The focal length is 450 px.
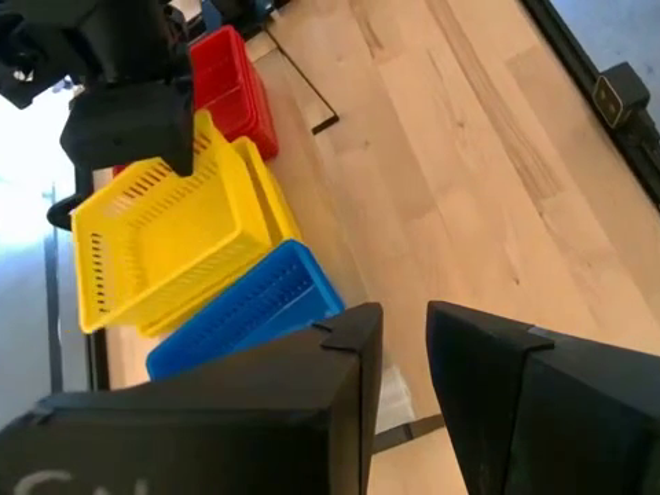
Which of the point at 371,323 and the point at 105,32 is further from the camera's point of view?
the point at 105,32

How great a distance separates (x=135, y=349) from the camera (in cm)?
64.8

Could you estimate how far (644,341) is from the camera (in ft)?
1.26

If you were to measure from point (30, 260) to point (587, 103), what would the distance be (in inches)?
94.32

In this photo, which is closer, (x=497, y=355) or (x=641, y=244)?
(x=497, y=355)

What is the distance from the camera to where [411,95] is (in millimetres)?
575

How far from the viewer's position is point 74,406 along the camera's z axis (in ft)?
0.14

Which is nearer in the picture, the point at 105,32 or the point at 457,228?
the point at 105,32

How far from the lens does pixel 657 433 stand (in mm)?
38

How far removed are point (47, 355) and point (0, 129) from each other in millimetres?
1568

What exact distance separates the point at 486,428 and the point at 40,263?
2461 mm

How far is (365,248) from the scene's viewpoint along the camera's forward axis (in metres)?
0.54

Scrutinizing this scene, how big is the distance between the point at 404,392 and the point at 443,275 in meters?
0.13

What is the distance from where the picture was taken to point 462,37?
569 mm

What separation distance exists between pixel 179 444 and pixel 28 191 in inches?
109.77

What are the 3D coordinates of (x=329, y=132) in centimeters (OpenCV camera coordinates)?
(0.0, -15.8, 61.5)

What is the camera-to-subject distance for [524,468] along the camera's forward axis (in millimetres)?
61

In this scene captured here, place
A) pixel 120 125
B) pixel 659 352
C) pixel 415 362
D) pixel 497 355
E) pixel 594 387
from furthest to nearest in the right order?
1. pixel 415 362
2. pixel 659 352
3. pixel 120 125
4. pixel 497 355
5. pixel 594 387

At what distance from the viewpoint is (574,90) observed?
0.48 meters

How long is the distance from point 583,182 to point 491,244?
0.12 metres

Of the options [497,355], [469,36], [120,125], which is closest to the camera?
[497,355]

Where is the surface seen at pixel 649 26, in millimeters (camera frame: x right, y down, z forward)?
(961, -664, 1267)

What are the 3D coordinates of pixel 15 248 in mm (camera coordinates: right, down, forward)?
(-1514, 4, 2240)
